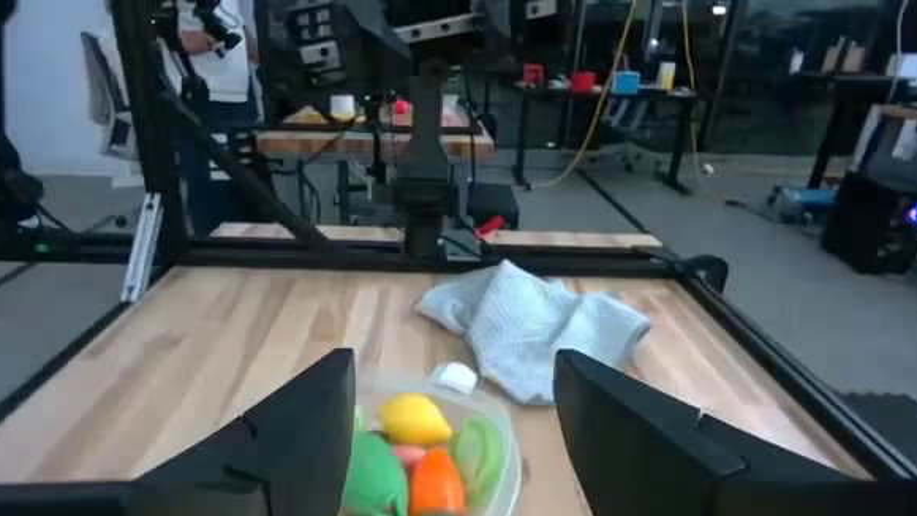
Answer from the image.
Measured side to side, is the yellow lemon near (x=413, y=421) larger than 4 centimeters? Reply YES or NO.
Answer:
YES.
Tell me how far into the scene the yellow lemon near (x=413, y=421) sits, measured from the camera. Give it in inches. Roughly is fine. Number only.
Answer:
16
